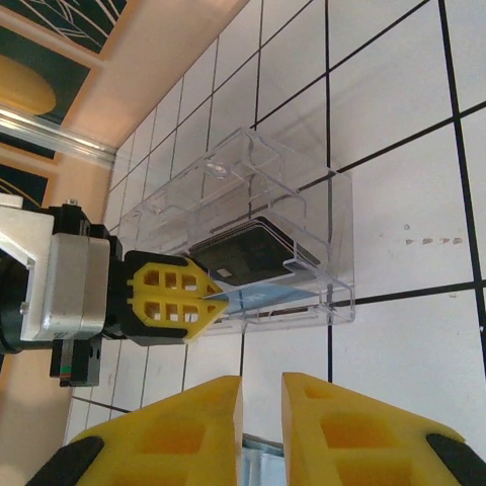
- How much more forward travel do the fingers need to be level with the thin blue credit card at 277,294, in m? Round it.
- 0.16 meters
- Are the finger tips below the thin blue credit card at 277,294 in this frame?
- yes
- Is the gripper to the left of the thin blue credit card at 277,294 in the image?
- yes
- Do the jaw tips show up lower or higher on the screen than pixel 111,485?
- higher
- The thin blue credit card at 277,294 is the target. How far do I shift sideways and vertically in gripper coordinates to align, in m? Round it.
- right by 0.02 meters, down by 0.08 meters
